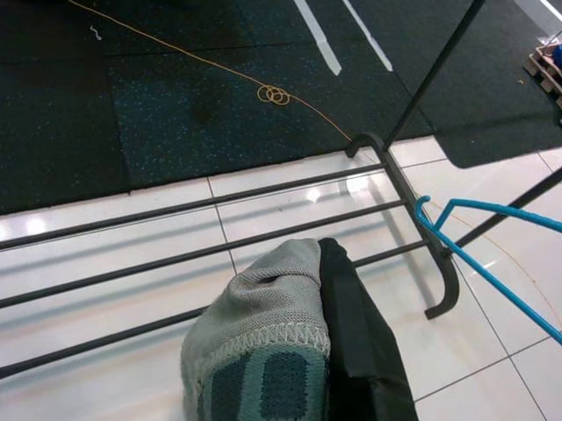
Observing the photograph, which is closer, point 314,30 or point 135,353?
point 135,353

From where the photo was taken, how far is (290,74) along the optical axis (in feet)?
3.537

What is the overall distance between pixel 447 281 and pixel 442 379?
21.4 centimetres

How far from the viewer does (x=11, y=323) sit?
633 millimetres

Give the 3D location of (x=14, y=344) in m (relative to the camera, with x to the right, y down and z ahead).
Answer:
(-0.480, 0.241, 0.617)

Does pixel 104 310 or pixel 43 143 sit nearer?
pixel 104 310

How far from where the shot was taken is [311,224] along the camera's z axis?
753 millimetres

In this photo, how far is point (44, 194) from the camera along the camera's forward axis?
2.466 ft

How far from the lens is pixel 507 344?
823 millimetres

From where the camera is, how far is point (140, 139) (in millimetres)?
866

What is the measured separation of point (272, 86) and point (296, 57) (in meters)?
0.160

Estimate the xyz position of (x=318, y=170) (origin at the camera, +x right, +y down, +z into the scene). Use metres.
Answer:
(0.084, -0.099, 0.944)

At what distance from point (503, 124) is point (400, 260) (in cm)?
68.5

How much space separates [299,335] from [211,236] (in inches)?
29.47

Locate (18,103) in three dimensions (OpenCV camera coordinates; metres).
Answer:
(-0.647, -0.251, 0.842)

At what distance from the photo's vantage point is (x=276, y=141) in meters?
0.947

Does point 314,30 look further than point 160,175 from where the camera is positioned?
Yes

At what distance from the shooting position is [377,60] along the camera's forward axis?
1190mm

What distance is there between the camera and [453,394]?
0.742 m

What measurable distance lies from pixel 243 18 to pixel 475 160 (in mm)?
865

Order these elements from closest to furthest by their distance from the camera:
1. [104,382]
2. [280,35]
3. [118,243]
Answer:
[104,382]
[118,243]
[280,35]

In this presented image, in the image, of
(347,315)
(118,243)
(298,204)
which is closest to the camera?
(347,315)

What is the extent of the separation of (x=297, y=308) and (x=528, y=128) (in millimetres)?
1428
